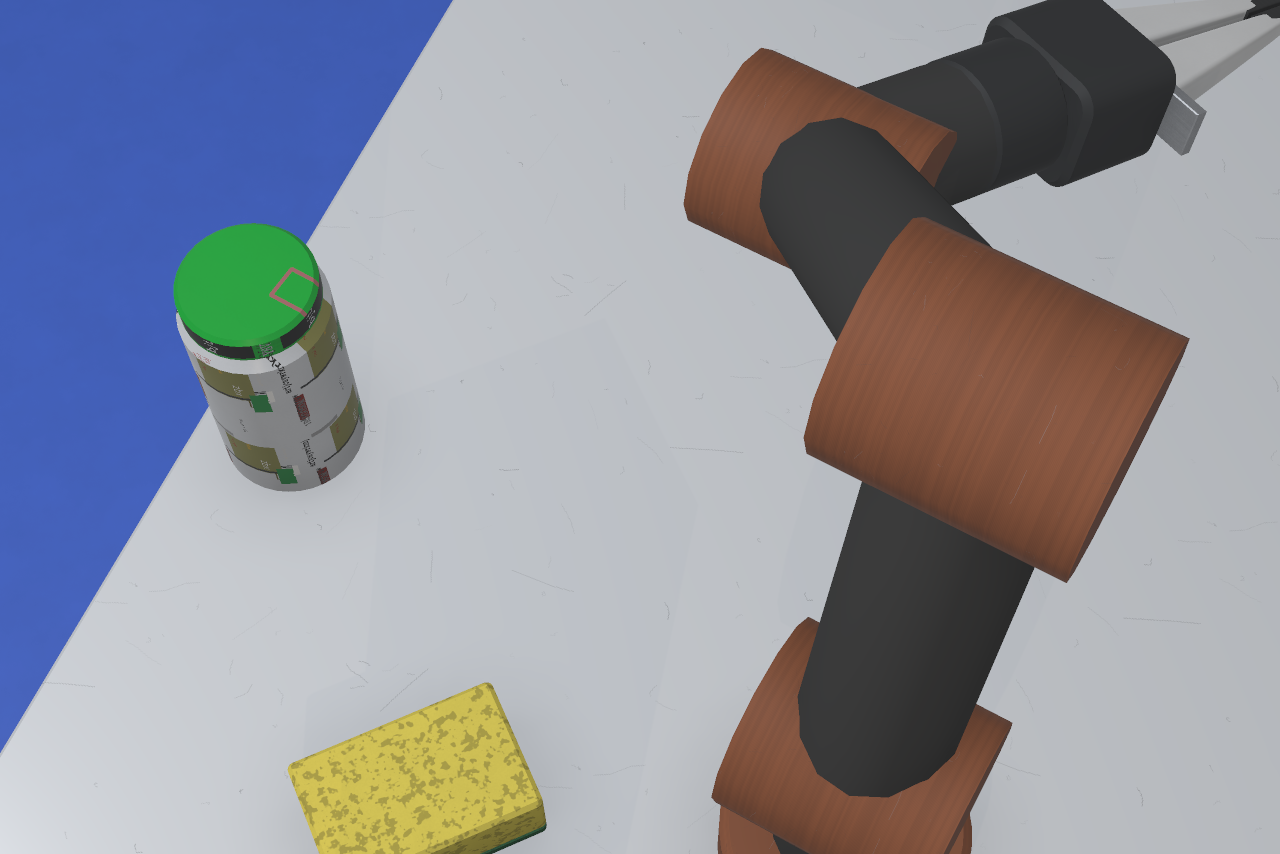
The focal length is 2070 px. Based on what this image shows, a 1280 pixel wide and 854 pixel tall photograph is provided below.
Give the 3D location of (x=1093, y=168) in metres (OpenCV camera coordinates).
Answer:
(0.199, -0.114, 0.909)

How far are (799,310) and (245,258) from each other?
0.923 feet

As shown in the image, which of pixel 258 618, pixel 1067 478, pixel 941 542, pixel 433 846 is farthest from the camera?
pixel 258 618

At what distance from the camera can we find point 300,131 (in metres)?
2.19

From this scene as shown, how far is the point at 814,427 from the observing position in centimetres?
60.0

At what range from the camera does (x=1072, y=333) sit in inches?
22.69

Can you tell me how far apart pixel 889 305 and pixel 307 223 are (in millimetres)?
1618

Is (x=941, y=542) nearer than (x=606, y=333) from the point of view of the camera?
Yes

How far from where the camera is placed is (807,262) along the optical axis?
0.73m

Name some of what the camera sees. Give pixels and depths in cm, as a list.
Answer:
- sponge [423, 784]: 85.4 cm

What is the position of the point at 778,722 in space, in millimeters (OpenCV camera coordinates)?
(50, 107, 748)

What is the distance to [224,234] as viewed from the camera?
0.86 metres

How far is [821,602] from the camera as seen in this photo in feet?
3.05

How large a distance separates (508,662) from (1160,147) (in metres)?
0.42

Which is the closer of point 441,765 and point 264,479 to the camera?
point 441,765

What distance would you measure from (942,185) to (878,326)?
29.0cm

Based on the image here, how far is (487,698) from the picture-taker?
34.29 inches

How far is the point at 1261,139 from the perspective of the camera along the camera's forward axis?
1048 millimetres
